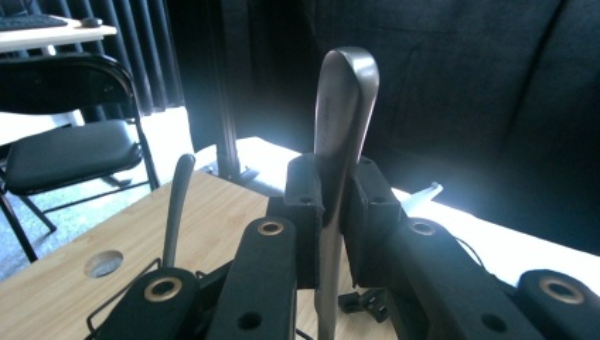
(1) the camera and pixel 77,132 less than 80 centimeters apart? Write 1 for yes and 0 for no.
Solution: 0
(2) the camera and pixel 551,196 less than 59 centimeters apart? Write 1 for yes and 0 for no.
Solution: 0
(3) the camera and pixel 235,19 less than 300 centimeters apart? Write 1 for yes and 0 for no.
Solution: 1
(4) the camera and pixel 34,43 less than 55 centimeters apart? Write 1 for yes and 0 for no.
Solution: 0
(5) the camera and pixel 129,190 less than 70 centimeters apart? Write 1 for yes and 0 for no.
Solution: 0
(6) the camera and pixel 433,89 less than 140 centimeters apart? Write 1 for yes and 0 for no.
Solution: 1
